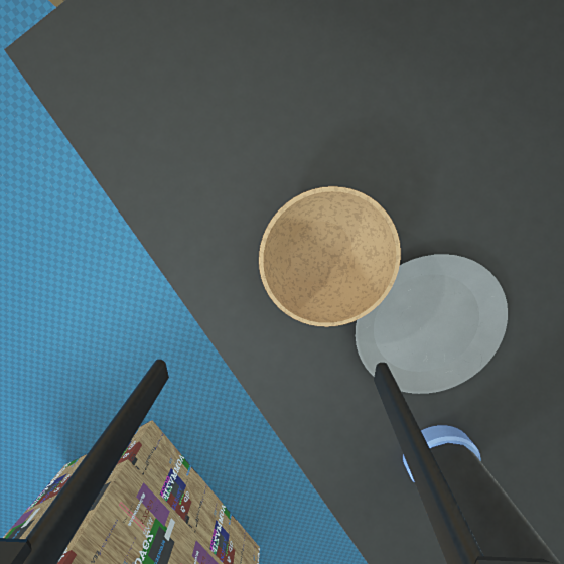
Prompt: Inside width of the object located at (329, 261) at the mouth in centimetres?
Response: 11 centimeters

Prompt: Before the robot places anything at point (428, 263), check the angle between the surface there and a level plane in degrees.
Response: 24°

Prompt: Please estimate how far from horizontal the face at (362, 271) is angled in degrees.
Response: 53°

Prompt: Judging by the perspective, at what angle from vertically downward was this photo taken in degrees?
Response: 15°

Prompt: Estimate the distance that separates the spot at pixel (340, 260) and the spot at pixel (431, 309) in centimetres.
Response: 12 centimeters

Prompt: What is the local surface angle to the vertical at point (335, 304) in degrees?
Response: 27°

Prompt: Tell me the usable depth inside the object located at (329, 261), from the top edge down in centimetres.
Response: 5 centimeters

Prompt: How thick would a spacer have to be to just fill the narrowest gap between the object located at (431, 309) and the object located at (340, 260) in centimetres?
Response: 2 centimeters

